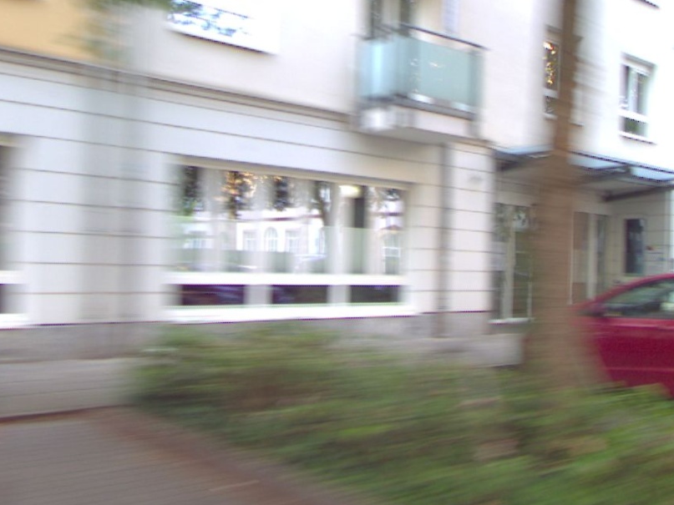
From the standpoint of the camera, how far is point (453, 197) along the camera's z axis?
1348cm

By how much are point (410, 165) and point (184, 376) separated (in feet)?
23.7

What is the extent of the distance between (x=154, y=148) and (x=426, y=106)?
159 inches

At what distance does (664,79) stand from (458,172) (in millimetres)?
7327

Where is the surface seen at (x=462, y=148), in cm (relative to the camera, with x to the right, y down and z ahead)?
(202, -162, 1375)

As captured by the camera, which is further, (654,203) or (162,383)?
(654,203)

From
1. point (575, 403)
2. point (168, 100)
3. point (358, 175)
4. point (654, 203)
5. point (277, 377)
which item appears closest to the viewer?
point (277, 377)

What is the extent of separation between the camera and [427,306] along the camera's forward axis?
43.3ft

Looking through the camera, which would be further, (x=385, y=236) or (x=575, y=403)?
(x=385, y=236)

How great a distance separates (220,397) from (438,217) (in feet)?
24.9

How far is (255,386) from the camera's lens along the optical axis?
6.28 meters

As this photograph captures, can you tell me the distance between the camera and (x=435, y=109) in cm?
1191

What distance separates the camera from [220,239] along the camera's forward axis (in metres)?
10.7

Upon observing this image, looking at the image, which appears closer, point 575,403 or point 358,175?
point 575,403

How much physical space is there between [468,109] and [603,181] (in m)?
7.50

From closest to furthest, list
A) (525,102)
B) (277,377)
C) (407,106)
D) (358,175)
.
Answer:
(277,377)
(407,106)
(358,175)
(525,102)

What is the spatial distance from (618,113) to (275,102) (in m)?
8.92

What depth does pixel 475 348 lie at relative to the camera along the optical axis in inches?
191

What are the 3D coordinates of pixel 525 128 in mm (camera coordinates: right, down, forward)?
(3294, -2100, 14939)

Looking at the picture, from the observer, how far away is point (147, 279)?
9.72m

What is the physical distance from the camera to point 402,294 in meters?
13.2

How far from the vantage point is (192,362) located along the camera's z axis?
21.5 ft

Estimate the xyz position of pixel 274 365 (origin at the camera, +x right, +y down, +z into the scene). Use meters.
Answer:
(-0.47, 0.80, 6.08)
